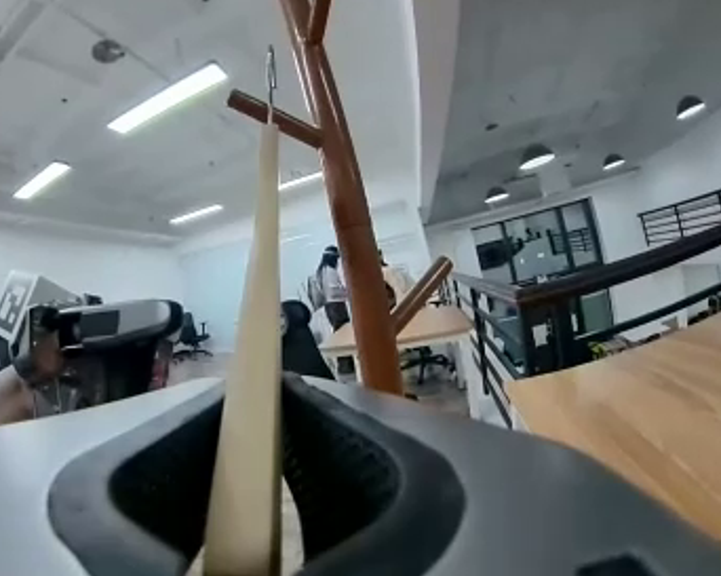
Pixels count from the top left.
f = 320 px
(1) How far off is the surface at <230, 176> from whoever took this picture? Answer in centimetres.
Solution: 515.8
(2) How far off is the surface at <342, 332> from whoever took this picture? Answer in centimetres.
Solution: 243.5
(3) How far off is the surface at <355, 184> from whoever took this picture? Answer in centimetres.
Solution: 26.0
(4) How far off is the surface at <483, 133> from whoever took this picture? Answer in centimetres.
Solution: 517.2
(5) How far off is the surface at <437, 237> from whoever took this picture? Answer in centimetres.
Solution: 705.2
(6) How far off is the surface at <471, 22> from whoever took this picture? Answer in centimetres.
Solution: 246.8
